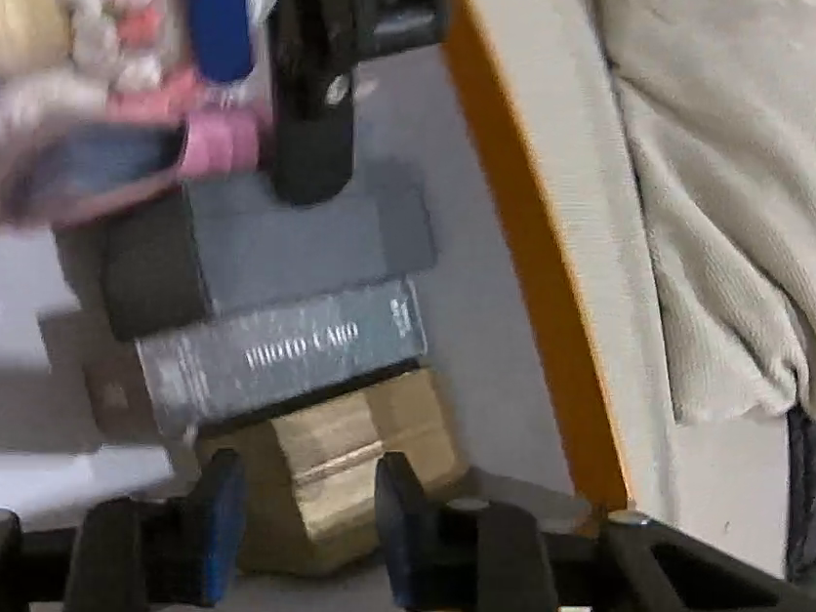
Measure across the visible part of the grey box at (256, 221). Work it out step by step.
Actual size ≈ 3.4 cm
Edges: (246, 175), (276, 303)
Size in the image = √((276 - 246)² + (303 - 175)²) = 131 px
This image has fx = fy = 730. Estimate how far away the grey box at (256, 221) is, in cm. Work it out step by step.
Distance from the camera = focal length × actual size / size in the image = 730 × 3.4 / 131 = 18.9 cm
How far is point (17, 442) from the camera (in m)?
0.208
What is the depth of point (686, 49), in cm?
35.1
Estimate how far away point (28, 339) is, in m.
0.217
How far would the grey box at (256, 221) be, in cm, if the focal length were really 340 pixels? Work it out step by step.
Distance from the camera = focal length × actual size / size in the image = 340 × 3.4 / 131 = 8.8 cm
